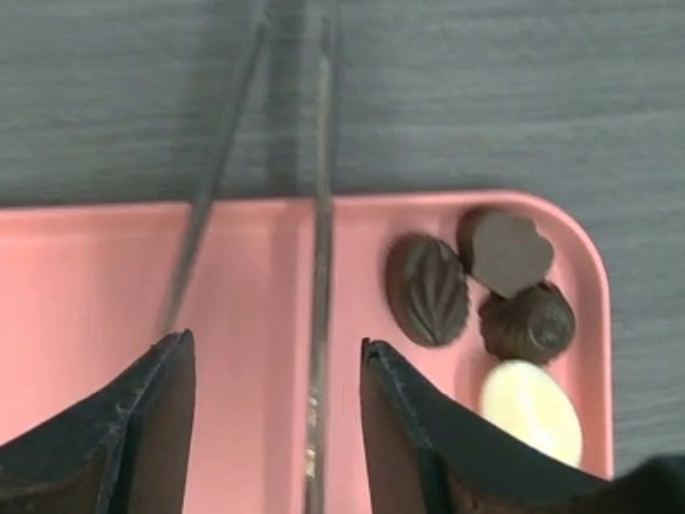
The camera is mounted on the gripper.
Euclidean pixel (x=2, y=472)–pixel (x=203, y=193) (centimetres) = 14
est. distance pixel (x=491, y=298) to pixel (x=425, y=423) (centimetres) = 13
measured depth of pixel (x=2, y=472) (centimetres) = 7
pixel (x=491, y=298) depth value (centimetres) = 22
